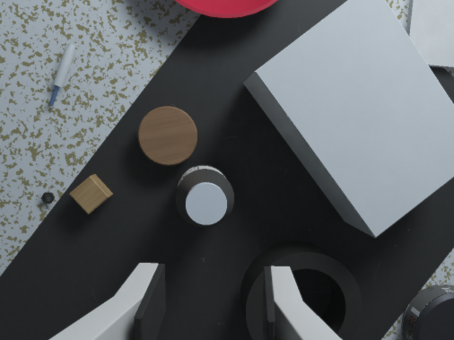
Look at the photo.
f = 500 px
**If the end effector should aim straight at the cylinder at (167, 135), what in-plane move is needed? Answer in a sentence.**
The move is 2.4 inches to the left and 0.5 inches up.

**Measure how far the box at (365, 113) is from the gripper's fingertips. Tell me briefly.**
It measures 10.4 inches.

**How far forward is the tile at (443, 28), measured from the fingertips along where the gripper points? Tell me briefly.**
The tile at (443, 28) is 13.3 inches ahead.

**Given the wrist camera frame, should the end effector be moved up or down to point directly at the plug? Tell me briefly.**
Go up to aim at the plug.

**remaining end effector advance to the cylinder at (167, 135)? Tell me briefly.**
10.9 inches in the pointing direction.

